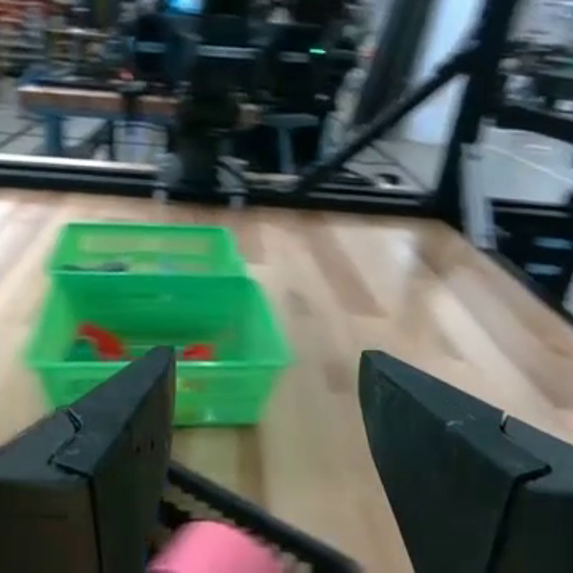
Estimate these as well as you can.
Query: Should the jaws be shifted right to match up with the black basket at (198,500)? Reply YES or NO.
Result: NO
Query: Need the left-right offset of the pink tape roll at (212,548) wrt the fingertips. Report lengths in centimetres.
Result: It comes to 1.5 cm left.
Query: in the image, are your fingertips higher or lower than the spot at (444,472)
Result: The fingertips are higher in the image.
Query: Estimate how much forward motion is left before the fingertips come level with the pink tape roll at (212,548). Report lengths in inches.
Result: 2.0 in along the approach axis.
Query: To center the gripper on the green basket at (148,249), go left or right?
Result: Left, that's it.
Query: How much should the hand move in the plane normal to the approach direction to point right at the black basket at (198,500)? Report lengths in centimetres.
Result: It's 2.2 cm left and 10.9 cm down.
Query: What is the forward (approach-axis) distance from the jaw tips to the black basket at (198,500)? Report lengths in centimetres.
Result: 8.5 cm from the fingertips.
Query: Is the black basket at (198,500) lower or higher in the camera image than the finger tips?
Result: The black basket at (198,500) is lower in the camera image.
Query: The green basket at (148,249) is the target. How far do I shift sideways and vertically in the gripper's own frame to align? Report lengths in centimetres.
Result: You'd move 8.1 cm left and 7.0 cm down.
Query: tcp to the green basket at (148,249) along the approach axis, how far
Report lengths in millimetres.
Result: 361 mm or so.
